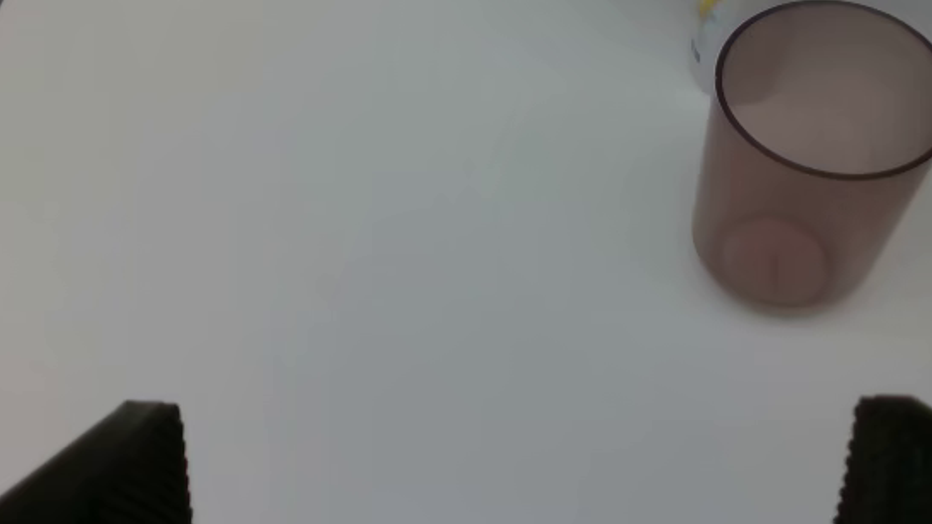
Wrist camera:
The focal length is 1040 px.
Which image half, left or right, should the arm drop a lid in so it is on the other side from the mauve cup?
left
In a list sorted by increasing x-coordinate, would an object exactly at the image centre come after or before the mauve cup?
before
